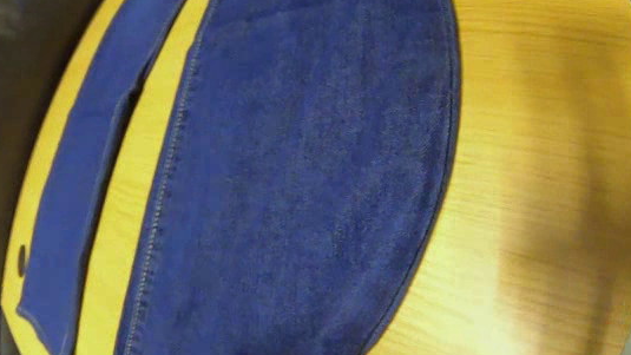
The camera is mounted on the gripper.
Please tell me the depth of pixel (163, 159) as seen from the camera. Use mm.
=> 243 millimetres
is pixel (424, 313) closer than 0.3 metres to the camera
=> yep
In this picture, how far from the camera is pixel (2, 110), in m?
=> 0.50 metres
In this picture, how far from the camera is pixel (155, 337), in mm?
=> 198 millimetres
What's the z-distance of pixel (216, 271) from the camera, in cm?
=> 18 centimetres
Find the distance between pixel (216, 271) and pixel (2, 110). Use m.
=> 0.63 metres
